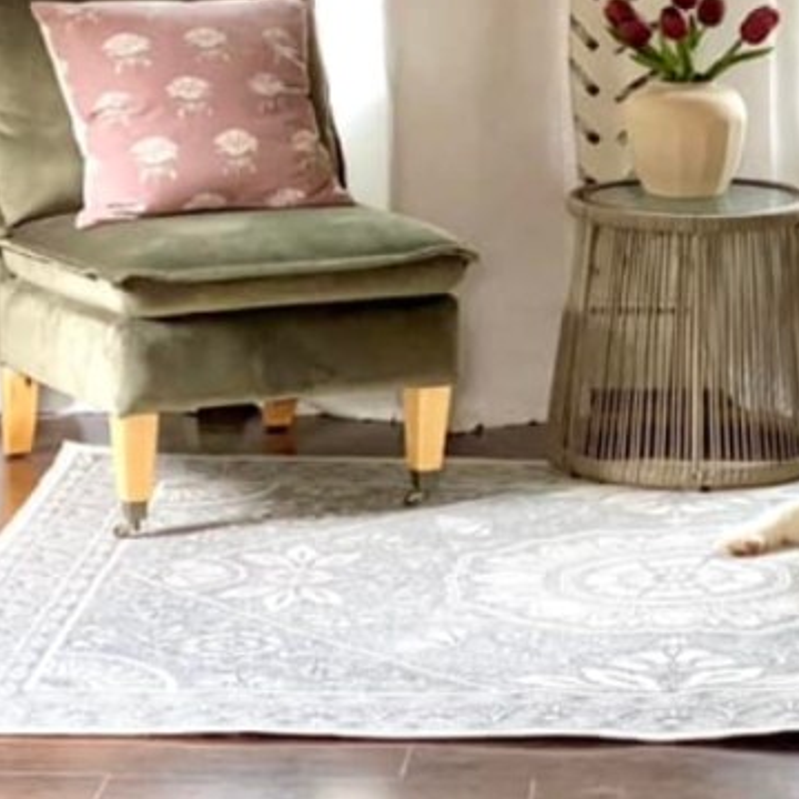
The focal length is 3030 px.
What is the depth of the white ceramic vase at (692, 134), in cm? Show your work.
Edges: (626, 141), (745, 141)
Physical size ≈ 20.8 cm
Size in the image = 745 - 626 = 119 px
Depth = focal length × physical size / size in the image = 3030 × 20.8 / 119 = 529.6 cm
